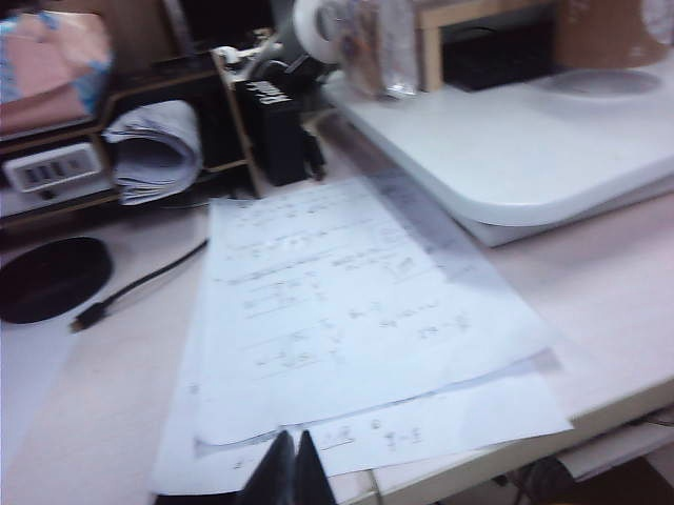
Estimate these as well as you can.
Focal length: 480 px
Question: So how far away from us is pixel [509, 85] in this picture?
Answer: 0.514m

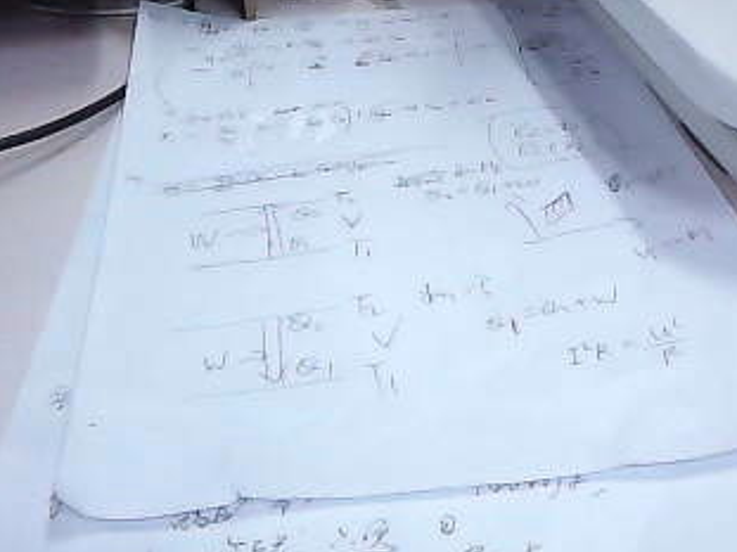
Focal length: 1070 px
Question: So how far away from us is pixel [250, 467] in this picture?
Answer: 0.278m

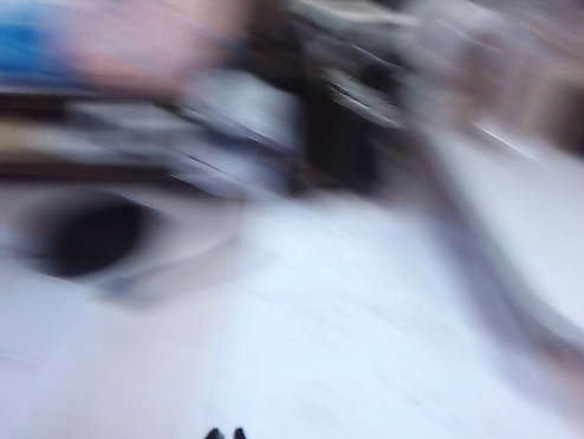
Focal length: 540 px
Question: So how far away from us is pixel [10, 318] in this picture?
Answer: 0.381m

